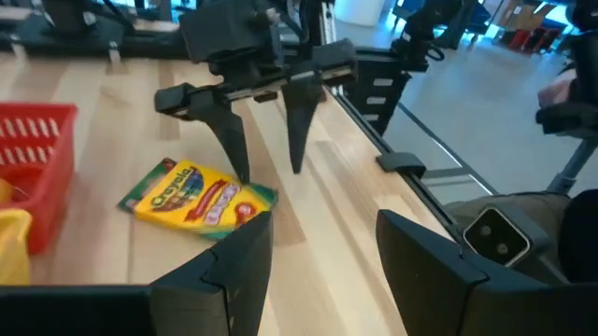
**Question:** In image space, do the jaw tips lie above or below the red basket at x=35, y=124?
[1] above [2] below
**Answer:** [2]

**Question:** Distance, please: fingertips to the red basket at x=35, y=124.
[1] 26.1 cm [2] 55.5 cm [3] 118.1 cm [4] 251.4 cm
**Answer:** [1]

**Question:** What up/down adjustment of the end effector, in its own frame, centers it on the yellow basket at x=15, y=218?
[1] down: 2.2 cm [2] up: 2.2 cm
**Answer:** [1]

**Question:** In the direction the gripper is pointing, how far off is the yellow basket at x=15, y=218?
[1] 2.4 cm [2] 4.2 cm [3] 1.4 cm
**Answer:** [2]

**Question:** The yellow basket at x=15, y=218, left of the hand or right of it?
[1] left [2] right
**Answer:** [1]

